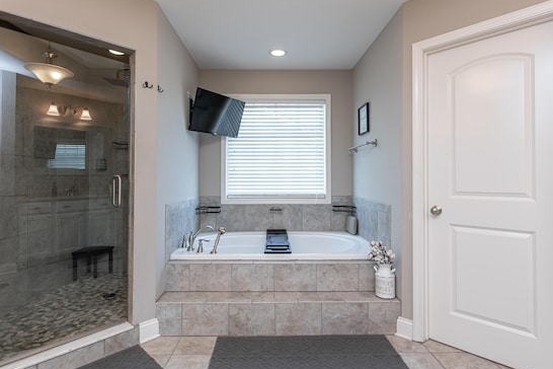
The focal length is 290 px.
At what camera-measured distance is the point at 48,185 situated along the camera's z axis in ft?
6.67

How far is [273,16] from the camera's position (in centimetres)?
227

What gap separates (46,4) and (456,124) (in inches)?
102

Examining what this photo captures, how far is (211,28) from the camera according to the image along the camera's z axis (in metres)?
2.46

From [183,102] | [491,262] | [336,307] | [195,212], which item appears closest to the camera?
[491,262]

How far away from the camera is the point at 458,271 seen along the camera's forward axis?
1921mm

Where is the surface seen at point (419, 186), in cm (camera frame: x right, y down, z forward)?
(99, 1, 201)

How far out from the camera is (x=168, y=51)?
2330mm

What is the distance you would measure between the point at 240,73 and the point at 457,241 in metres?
2.73

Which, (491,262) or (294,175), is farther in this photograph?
(294,175)

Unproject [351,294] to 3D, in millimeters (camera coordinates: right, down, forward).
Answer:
(587, 858, 2263)

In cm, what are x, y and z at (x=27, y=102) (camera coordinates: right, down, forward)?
(-167, -55, 194)

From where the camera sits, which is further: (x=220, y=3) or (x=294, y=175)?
(x=294, y=175)

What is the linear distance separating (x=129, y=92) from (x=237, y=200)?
5.57ft

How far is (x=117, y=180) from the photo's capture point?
2114mm

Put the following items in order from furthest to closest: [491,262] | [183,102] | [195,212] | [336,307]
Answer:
[195,212] > [183,102] > [336,307] > [491,262]

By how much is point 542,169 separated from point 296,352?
183 centimetres

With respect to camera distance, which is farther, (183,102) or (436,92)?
(183,102)

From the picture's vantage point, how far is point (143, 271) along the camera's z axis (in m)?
2.04

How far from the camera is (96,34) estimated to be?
1.84m

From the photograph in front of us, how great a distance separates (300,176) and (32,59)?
2551 millimetres

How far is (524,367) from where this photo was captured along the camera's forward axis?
1698 mm

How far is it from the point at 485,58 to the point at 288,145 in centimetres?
206
